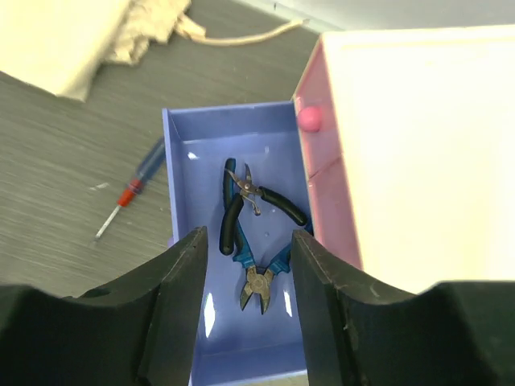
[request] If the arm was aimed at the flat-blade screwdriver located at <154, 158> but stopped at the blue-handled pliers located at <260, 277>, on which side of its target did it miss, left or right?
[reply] right
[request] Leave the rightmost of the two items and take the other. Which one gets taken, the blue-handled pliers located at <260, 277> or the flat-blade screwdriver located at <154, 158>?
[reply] the flat-blade screwdriver
